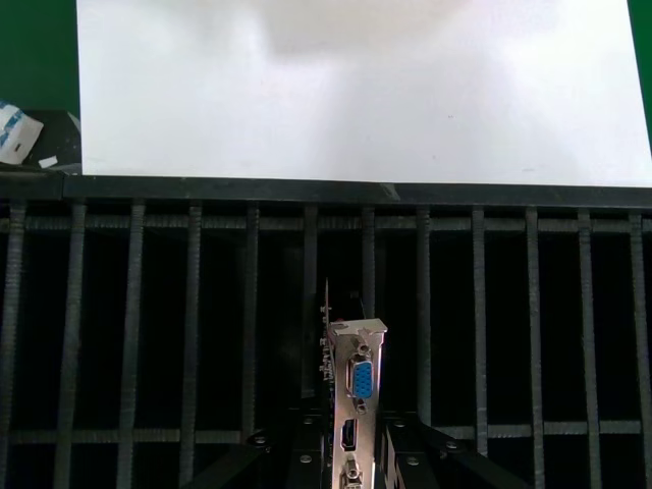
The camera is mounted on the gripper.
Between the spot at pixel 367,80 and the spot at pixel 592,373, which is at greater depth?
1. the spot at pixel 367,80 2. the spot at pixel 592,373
1
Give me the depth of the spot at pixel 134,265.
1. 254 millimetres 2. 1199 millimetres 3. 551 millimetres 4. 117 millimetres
1
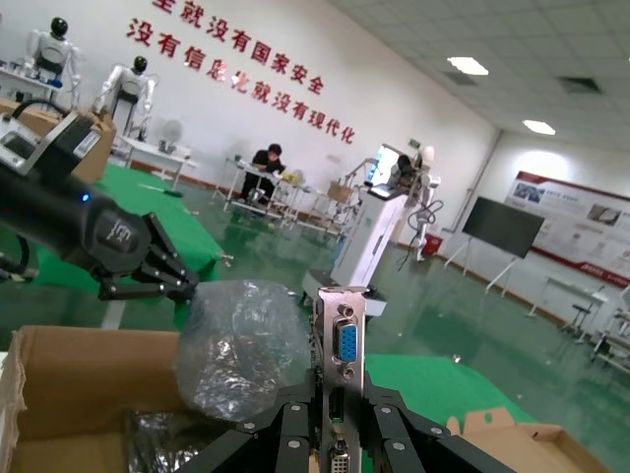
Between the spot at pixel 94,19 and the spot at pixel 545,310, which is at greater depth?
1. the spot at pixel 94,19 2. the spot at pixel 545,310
2
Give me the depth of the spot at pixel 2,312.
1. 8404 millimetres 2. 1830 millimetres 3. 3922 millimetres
2
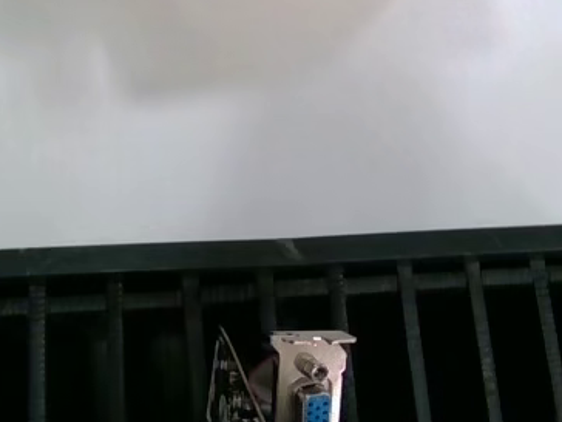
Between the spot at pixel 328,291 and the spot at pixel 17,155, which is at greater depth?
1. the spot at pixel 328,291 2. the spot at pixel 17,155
2
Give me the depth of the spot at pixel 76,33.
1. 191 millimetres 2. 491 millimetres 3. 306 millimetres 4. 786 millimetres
2
